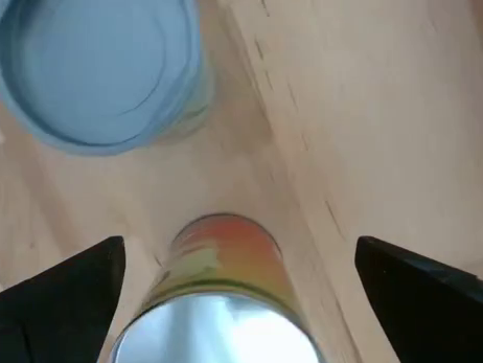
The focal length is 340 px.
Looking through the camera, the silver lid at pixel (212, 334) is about 9.5 centimetres away.
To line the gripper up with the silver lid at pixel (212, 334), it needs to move 1.1 centimetres left.
